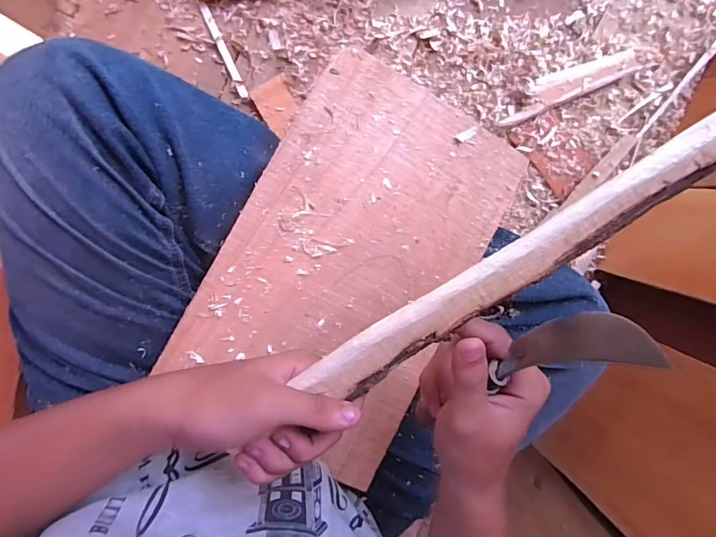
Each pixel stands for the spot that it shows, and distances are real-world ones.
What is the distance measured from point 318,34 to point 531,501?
0.597 meters

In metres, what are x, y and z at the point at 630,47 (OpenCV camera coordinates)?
(0.330, -0.268, 0.555)

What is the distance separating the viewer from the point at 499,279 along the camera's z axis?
0.809 ft

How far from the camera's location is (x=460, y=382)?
25.5 centimetres

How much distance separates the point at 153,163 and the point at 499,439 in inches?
11.57

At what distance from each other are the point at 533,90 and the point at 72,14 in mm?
526

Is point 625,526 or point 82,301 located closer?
point 82,301

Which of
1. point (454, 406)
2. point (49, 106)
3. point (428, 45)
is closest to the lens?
point (454, 406)

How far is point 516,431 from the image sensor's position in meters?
0.272

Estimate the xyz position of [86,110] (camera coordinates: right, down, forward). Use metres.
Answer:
(-0.180, -0.105, 0.303)

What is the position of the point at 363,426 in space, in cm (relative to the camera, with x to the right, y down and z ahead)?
(0.5, 13.5, 39.3)

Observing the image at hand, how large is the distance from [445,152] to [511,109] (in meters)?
0.217

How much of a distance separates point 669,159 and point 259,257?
0.275m

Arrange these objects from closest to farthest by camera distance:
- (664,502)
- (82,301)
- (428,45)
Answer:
(82,301) < (664,502) < (428,45)

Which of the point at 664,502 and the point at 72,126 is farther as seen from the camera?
the point at 664,502

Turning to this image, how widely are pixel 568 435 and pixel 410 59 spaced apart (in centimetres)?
47.2

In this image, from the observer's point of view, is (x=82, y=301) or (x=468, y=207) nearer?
(x=82, y=301)

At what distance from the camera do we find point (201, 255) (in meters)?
0.380

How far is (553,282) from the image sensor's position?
0.413 m

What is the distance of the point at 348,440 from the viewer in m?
0.391

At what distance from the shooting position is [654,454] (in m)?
0.422

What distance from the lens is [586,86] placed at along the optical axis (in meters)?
0.548

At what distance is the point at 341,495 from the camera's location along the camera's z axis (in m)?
0.375
